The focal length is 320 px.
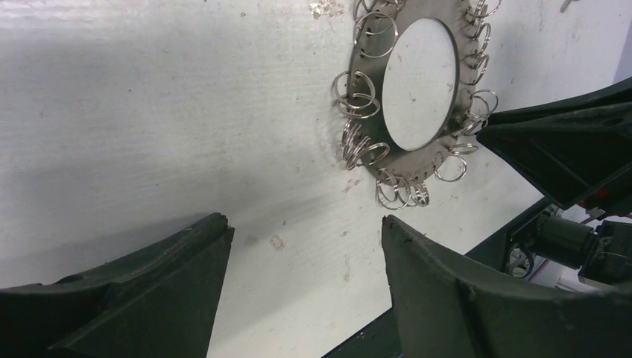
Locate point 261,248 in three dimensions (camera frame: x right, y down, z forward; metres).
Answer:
(-0.028, 0.035, 0.172)

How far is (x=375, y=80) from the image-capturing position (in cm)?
18.9

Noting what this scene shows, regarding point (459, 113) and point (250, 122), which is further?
point (459, 113)

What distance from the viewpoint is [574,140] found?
0.697 ft

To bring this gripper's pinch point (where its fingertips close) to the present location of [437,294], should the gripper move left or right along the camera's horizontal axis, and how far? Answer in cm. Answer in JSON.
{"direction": "right", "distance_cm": 3.6}

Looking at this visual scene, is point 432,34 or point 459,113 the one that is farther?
point 459,113

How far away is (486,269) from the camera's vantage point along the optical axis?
0.275ft

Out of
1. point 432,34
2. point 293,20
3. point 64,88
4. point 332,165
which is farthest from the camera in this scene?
point 432,34

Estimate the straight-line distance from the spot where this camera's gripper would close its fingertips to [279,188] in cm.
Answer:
2.7

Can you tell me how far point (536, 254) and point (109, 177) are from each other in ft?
1.774

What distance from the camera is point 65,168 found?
0.109 m

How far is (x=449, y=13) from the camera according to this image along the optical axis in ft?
0.716

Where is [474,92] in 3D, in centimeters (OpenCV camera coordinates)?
(13.3, -7.5, 26.6)

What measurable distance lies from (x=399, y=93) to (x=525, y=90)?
206 millimetres

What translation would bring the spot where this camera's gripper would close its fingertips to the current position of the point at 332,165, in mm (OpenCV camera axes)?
(16, -27, 39)

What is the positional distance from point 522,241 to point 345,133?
37.7cm

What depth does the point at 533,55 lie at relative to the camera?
31.9cm

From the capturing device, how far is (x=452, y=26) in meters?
0.224

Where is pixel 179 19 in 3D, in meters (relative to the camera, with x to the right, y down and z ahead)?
(-0.050, -0.061, 0.119)

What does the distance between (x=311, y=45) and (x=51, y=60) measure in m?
0.103

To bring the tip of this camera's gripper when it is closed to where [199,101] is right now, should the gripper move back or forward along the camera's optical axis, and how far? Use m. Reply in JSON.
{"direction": "back", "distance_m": 0.018}

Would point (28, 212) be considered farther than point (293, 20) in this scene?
No

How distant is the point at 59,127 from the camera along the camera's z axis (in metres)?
0.106

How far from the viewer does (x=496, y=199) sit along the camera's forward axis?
0.361 metres

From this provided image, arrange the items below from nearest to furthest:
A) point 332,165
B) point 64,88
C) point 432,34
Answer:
point 64,88 < point 332,165 < point 432,34

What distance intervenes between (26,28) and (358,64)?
139mm

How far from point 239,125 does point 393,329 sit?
23.9 cm
